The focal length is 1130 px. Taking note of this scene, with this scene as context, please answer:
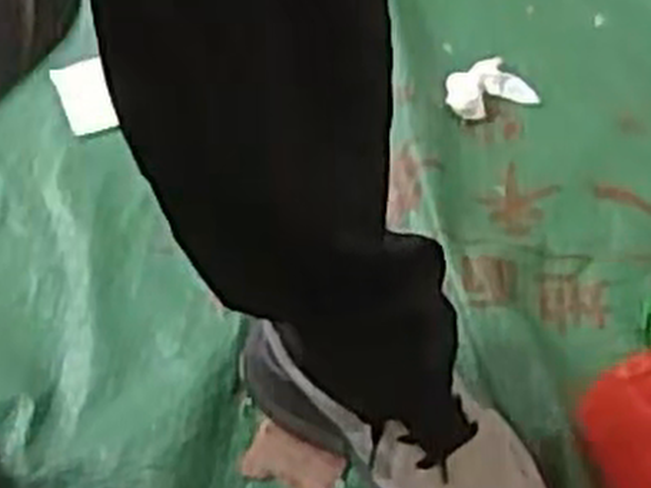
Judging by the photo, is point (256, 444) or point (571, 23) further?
point (571, 23)

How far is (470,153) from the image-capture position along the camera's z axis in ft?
3.31

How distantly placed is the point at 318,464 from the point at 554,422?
171mm

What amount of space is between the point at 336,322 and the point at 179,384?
20.0cm

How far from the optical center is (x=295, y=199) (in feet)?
2.28

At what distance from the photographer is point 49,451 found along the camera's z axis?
818 mm

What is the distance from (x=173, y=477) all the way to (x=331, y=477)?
110mm

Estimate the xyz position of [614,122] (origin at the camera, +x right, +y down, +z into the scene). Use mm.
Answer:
(270, -114, 1046)

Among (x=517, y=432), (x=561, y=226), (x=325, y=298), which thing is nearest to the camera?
(x=325, y=298)

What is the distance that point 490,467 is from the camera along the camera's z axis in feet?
2.41

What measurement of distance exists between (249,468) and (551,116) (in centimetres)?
44.8

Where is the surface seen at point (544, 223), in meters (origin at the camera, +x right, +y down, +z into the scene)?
(0.186, -0.017, 0.954)

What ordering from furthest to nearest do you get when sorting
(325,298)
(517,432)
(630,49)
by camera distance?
(630,49), (517,432), (325,298)

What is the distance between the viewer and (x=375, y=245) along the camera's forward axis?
2.322 ft

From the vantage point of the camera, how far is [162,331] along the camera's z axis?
2.873ft

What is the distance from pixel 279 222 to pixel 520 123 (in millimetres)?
412

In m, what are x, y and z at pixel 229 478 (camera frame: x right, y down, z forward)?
(-0.067, 0.165, 0.807)

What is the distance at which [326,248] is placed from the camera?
697 millimetres

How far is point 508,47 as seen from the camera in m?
1.10

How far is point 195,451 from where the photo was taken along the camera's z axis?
81.7cm

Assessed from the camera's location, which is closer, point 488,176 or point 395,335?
point 395,335

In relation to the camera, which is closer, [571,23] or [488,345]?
[488,345]

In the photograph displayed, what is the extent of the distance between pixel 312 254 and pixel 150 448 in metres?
0.21
